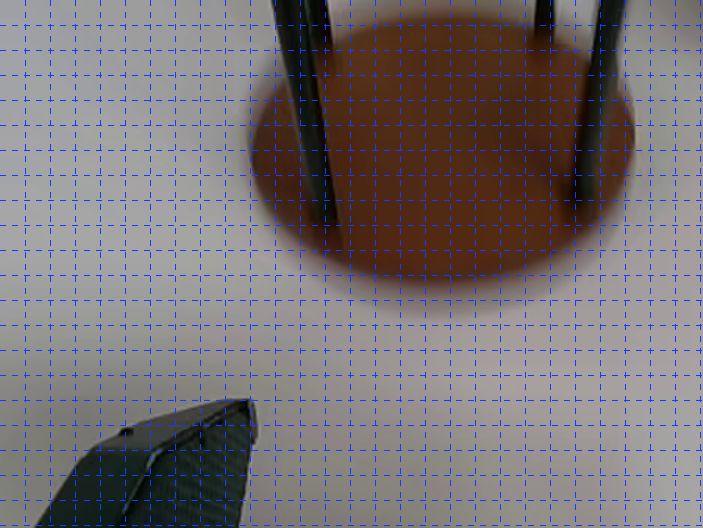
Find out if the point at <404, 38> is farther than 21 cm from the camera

yes

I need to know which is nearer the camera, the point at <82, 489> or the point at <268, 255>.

the point at <82, 489>

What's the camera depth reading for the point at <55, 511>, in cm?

7.2 cm

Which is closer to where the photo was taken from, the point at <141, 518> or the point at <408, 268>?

the point at <141, 518>

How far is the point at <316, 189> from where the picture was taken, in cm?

21.5 cm

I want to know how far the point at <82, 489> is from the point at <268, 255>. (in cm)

15.8 cm

